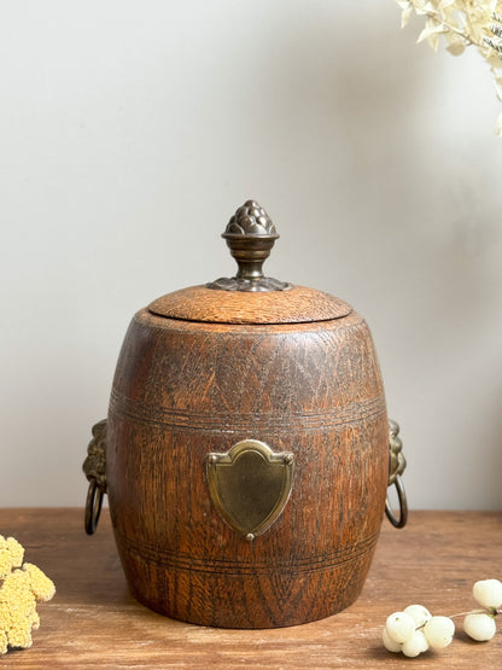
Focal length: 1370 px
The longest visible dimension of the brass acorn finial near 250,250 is 4.4 centimeters.
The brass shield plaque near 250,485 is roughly 4.5 centimeters across.
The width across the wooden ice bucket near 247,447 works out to 14.5 centimeters.
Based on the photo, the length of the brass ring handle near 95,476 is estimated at 5.8 centimeters.
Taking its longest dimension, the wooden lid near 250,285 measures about 9.6 centimeters.
